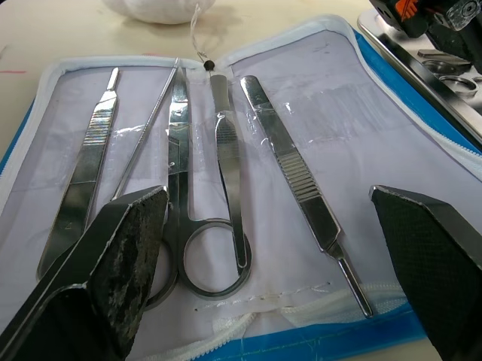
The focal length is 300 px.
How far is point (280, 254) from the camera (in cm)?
9.4
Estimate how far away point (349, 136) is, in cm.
12.3
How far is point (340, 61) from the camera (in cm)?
15.8
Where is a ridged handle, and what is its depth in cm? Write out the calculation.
Pixel: (297, 189)
Opposite edges: (296, 202), (320, 190)
Size in the image = √((320 − 296)² + (202 − 190)²) = 27 px
Real size ≈ 1.0 cm
Depth = focal length × real size / size in the image = 300 × 1.0 / 27 = 11.1 cm
